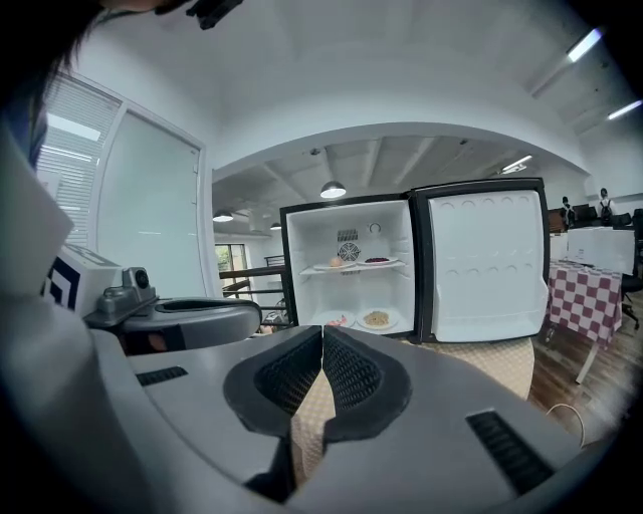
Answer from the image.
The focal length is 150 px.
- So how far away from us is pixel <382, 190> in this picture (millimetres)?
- 4480 mm.
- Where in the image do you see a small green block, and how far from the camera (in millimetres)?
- I can't tell, because I don't see any small green block.
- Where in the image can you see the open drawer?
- I'd need a view that shows the open drawer, and this one doesn't.
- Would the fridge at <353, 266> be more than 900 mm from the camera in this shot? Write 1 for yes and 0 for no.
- 0
